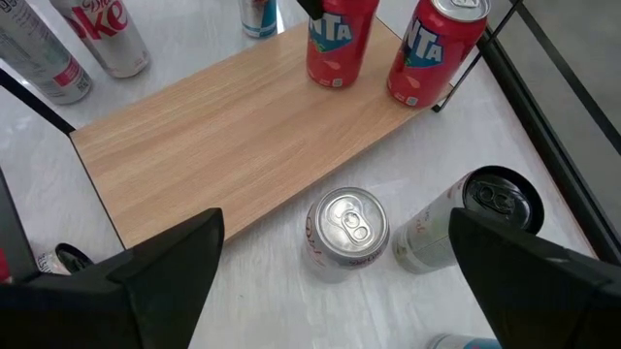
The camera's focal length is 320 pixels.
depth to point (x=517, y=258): 7.7 cm
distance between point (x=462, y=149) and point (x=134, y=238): 38.8 cm
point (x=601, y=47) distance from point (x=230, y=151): 196.1 cm
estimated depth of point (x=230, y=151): 33.2 cm
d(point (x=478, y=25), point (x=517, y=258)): 26.2 cm
